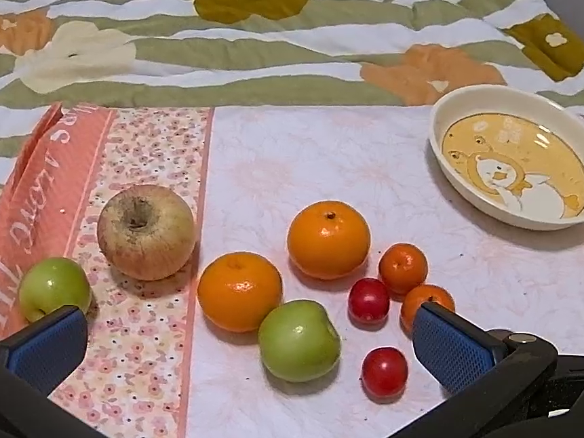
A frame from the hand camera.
(1) Which is the smaller physical object here, the brownish apple at (147, 232) or the green apple at (298, 337)?
A. the brownish apple
B. the green apple
Solution: B
(2) Moving the brownish apple at (147, 232) horizontally to reach the green apple at (298, 337): right or left?
A. right
B. left
Solution: A
(3) For the brownish apple at (147, 232) to reach the green apple at (298, 337), which vertical direction in the image does it need to move?
A. up
B. down
Solution: B
